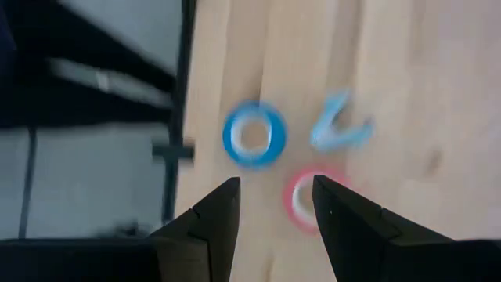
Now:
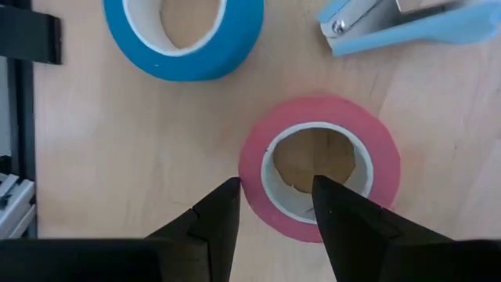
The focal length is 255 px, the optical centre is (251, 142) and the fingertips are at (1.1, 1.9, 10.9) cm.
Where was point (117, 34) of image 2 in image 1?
[225, 143]
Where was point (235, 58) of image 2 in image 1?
[276, 152]
